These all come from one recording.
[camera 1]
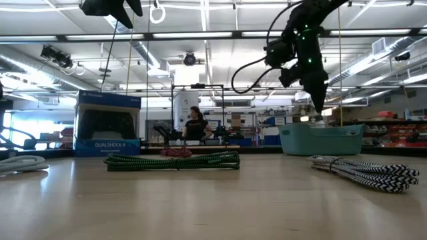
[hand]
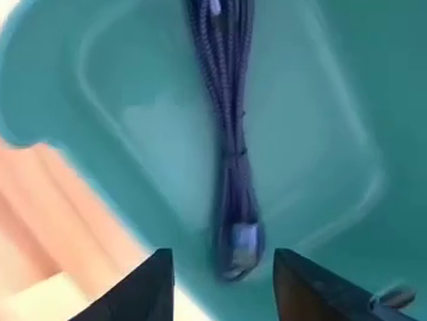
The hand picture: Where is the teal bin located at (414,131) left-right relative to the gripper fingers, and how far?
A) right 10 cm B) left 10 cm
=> A
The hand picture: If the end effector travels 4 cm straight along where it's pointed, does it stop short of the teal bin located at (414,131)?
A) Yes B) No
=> A
